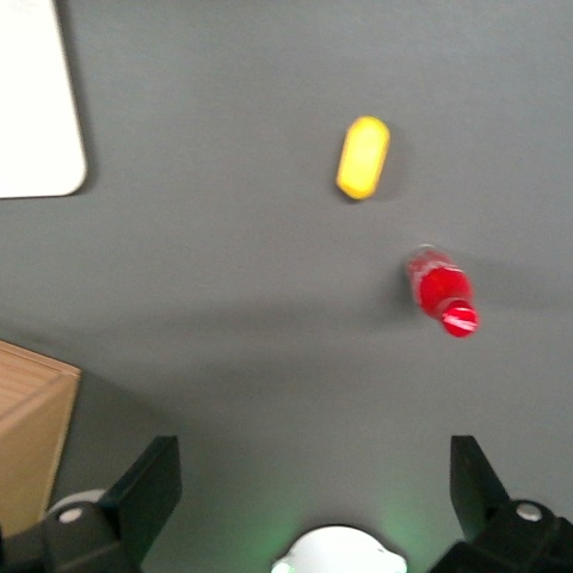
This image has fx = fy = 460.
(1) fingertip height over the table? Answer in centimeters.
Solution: around 38.8cm
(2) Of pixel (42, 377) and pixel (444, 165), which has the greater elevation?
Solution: pixel (42, 377)
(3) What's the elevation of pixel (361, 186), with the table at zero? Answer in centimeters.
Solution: around 4.3cm
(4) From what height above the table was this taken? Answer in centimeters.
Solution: around 52.0cm
